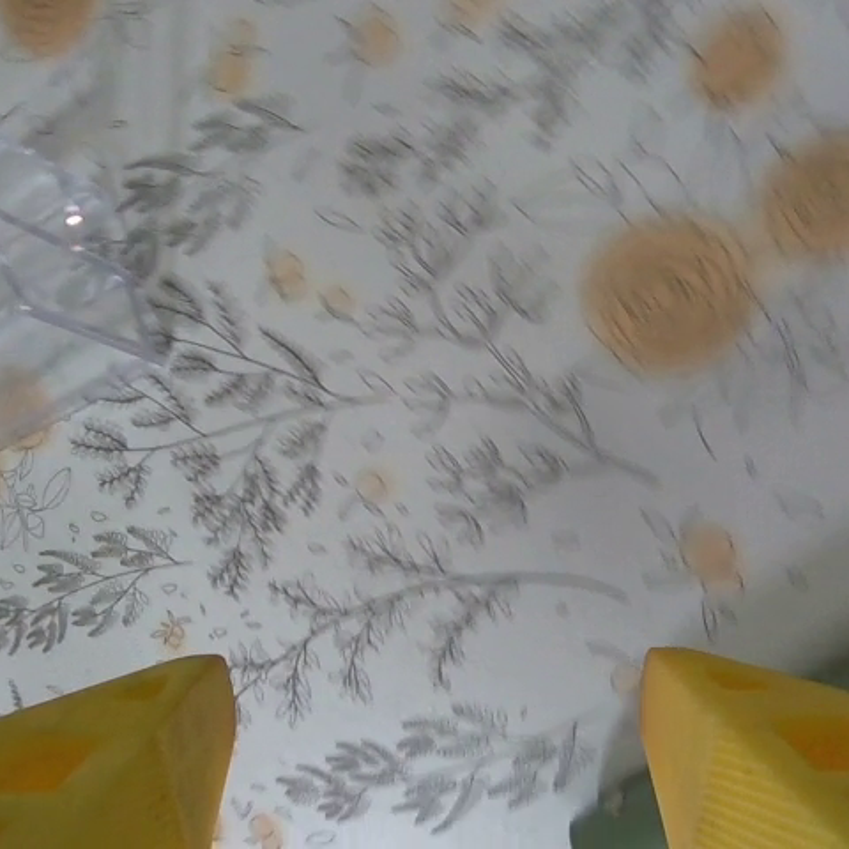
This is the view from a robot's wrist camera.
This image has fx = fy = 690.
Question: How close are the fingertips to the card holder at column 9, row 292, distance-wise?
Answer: 22.6 centimeters away.

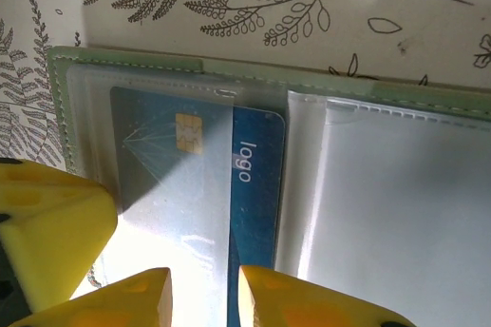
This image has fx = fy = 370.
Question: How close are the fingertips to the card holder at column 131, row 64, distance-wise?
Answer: 6.8 centimeters away.

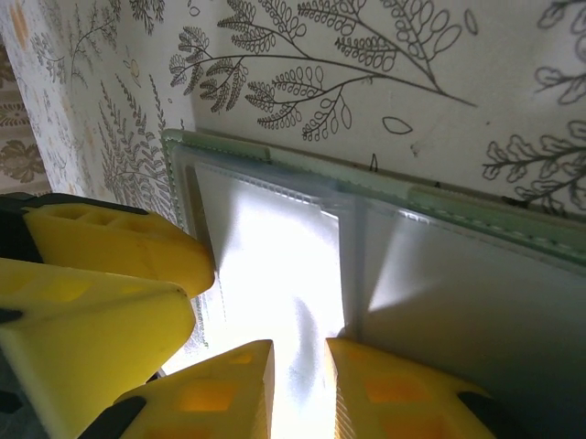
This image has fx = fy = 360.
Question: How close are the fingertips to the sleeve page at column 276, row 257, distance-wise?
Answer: 3.0 centimeters away.

